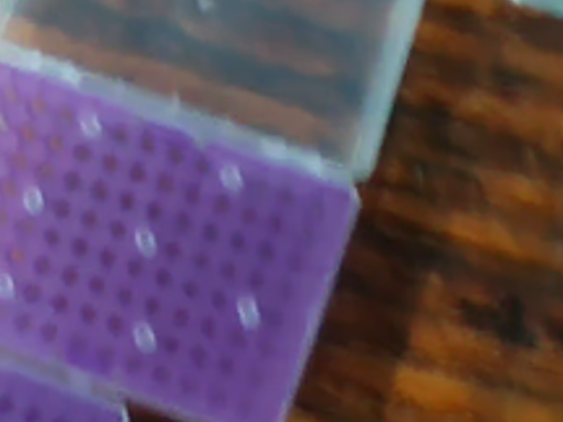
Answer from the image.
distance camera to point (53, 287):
0.337 m
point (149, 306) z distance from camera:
0.341 m
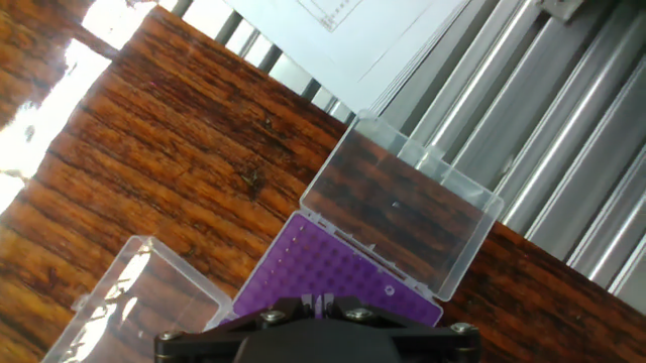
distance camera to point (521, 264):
0.354 m
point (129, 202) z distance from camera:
0.354 m
